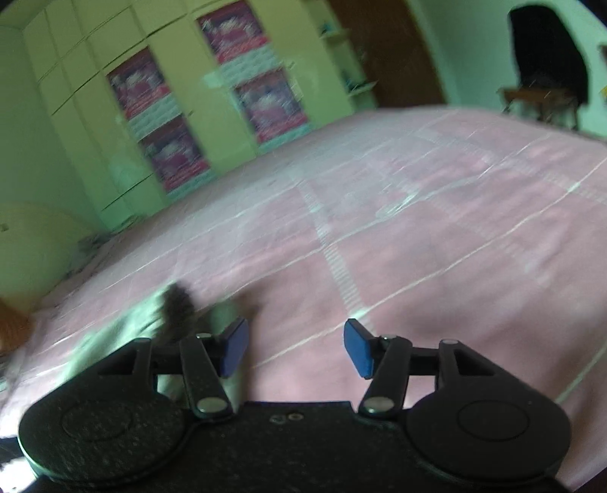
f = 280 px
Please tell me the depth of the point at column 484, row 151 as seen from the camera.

39.1 cm, roughly.

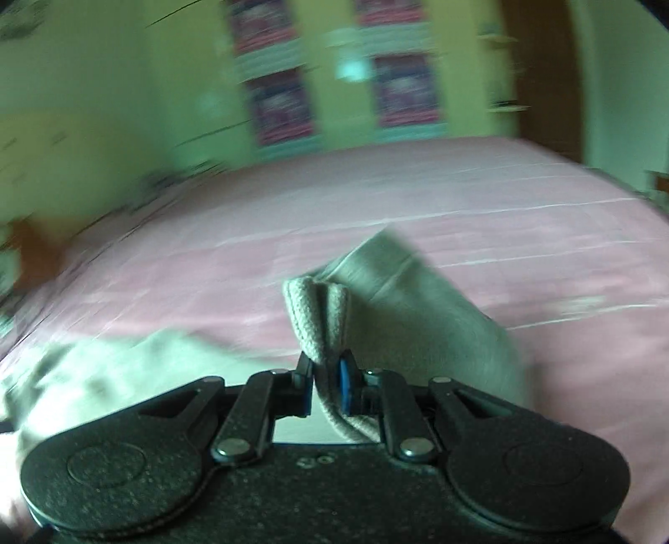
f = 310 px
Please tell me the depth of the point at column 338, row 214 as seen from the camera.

63.8 cm, roughly.

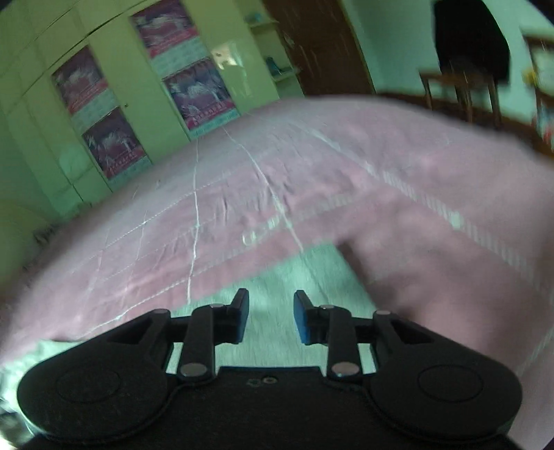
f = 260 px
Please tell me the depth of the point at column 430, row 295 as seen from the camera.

17.4 cm, roughly.

